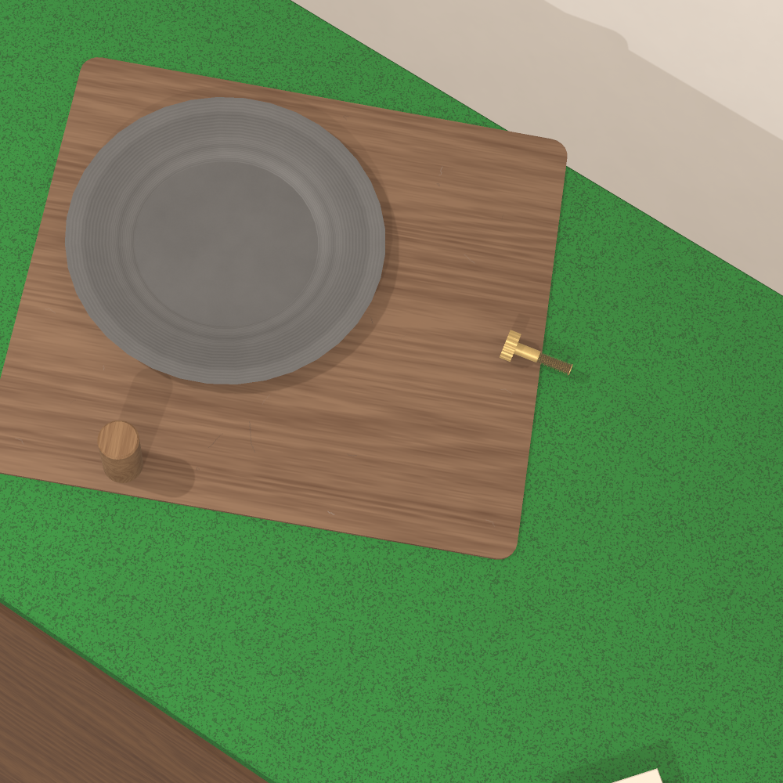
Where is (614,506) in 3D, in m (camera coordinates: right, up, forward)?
(0.174, -0.090, 1.298)

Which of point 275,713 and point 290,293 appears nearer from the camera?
point 275,713

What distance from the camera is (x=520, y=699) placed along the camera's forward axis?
123.7 cm

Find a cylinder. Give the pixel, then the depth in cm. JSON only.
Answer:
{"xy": [120, 451], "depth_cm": 121.4}

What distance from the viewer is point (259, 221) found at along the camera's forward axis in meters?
1.351

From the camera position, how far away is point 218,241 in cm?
134.2

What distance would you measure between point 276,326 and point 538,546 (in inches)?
10.54

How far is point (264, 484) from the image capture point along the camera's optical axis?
127.6cm

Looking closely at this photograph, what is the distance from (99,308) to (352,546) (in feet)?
0.891

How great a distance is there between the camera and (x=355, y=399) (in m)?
1.308

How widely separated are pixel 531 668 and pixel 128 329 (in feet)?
1.330

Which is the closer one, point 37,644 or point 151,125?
point 151,125

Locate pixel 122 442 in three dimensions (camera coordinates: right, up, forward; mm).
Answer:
(-197, -38, 1216)

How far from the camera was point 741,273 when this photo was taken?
1.382 m

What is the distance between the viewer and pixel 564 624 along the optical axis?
1.261 metres

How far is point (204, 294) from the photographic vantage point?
4.344 feet

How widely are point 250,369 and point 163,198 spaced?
0.553ft

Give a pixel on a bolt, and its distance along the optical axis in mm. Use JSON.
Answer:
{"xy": [530, 354], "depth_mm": 1317}
